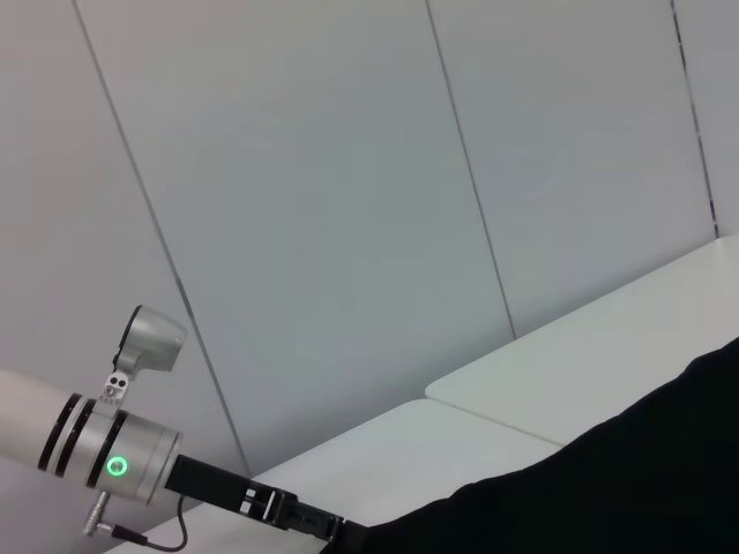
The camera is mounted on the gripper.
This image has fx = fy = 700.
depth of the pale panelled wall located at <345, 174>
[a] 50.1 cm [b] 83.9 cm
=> [b] 83.9 cm
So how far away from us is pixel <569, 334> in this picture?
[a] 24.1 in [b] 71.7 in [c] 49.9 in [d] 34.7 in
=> [d] 34.7 in
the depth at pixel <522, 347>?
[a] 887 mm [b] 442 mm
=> [a] 887 mm
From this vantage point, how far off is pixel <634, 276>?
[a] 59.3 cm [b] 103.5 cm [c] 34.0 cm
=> [b] 103.5 cm
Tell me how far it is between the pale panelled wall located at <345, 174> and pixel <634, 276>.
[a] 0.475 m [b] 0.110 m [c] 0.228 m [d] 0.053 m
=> [a] 0.475 m
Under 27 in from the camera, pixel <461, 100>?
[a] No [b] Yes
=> [a] No
